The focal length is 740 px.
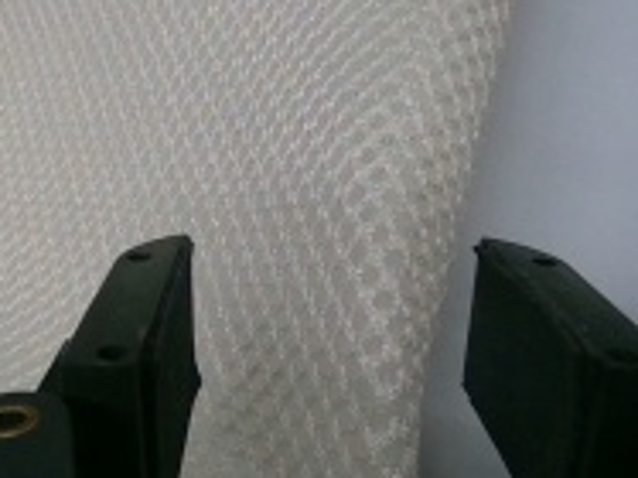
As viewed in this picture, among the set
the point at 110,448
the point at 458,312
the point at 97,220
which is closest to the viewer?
the point at 110,448

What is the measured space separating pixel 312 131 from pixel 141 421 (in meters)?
0.092

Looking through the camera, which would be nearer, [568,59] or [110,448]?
[110,448]

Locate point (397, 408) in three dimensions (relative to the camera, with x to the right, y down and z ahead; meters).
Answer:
(0.011, 0.025, 0.108)

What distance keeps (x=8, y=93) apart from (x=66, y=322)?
71 mm

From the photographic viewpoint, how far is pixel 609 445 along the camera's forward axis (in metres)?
0.077

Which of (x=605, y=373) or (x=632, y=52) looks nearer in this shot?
(x=605, y=373)

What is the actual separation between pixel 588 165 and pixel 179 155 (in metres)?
0.087

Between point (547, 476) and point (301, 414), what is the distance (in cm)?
4.4

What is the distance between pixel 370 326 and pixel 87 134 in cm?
9.3

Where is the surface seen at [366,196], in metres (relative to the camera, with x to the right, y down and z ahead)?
(0.008, -0.008, 0.135)

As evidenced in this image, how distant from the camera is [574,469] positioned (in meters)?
0.079

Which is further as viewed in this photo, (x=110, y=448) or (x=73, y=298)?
(x=73, y=298)

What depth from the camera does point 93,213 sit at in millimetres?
163

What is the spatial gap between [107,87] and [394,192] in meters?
0.084

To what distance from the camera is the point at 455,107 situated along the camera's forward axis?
0.145 meters

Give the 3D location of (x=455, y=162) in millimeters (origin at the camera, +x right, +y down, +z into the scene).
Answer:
(25, -14, 142)

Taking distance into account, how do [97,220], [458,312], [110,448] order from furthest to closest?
[97,220] > [458,312] > [110,448]

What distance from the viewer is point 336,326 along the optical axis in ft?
0.404

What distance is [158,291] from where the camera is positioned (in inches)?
3.54

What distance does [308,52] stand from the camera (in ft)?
0.545

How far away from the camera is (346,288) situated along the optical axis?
0.414ft

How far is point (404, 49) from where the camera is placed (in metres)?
0.154
